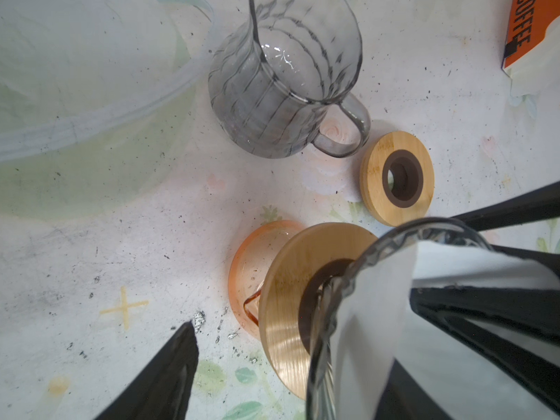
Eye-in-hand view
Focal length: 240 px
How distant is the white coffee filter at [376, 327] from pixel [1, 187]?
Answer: It comes to 0.245 meters.
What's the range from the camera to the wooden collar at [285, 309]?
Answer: About 0.131 meters from the camera.
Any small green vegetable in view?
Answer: nope
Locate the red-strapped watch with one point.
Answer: I can't find the red-strapped watch in this picture.
